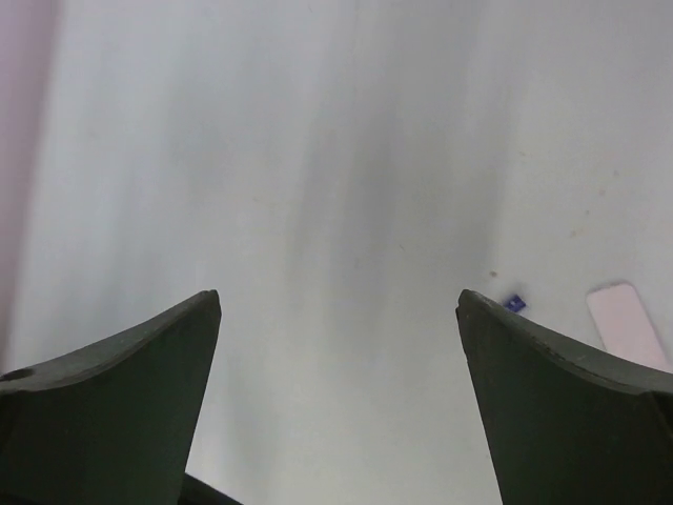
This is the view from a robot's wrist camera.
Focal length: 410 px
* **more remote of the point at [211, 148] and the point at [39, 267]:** the point at [39, 267]
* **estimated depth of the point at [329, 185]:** 35cm
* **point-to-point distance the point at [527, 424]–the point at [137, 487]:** 9cm
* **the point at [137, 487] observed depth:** 9cm
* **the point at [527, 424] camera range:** 10cm
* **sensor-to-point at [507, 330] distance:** 11cm
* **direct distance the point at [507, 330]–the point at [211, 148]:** 36cm
